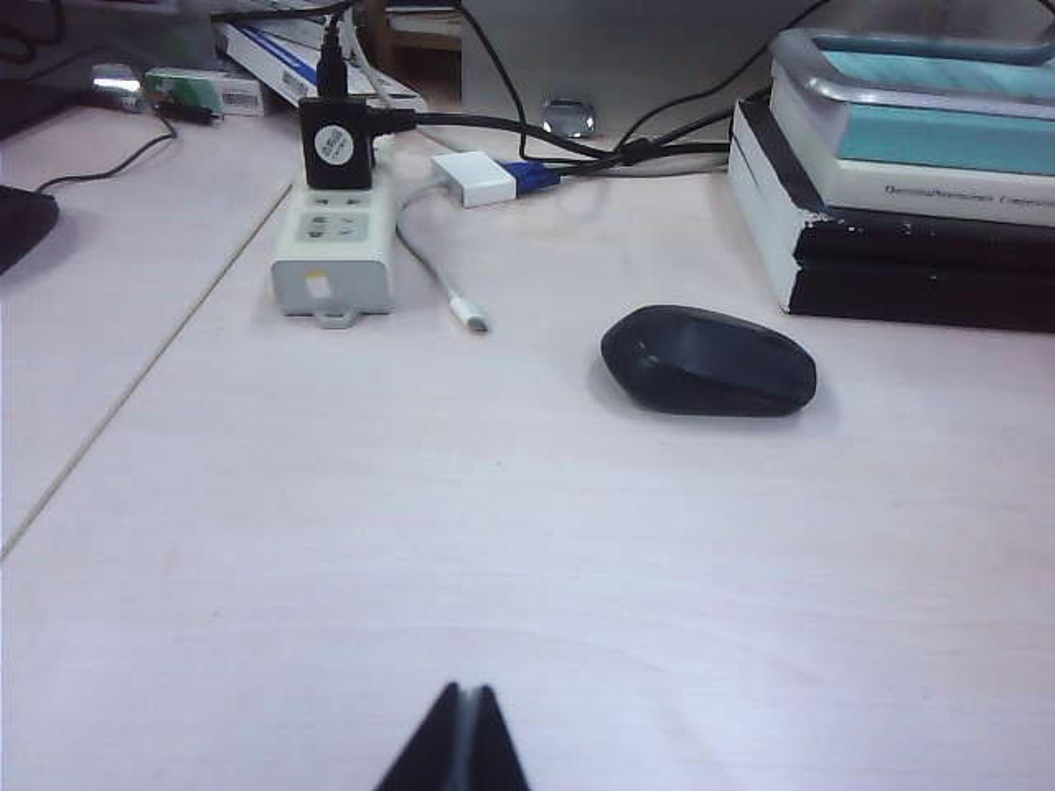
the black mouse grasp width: 48 mm
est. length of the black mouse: 97 mm
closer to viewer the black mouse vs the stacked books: the black mouse
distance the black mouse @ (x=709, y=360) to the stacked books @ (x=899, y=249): 155 mm
